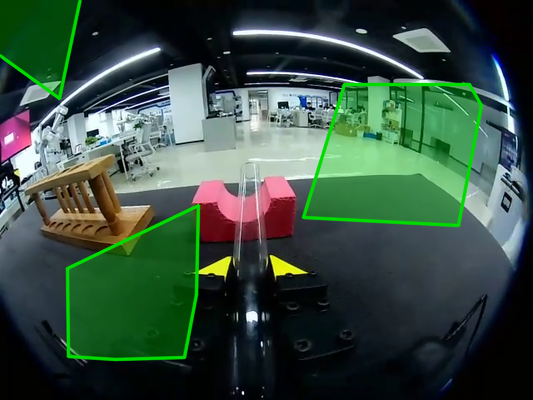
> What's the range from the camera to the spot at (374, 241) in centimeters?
12.8
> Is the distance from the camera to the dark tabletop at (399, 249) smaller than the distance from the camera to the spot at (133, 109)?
Yes
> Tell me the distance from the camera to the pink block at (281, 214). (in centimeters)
13.3
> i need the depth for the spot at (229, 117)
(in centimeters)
341.0
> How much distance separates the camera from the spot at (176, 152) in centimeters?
399.5
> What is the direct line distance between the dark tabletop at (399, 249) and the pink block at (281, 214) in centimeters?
11.7
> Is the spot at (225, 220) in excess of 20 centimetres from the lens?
No
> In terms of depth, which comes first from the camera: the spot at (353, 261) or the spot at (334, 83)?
spot at (353, 261)
